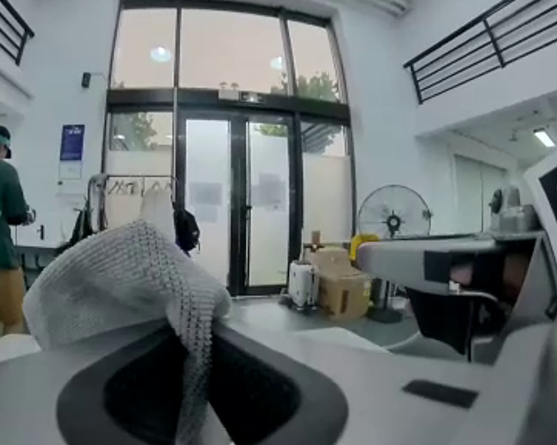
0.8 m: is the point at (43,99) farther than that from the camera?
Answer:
Yes
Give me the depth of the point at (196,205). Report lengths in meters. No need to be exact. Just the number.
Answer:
2.83
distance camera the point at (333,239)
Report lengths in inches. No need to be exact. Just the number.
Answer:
144
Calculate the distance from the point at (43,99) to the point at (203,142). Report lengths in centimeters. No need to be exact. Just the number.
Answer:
221
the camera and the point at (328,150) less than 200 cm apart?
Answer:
No
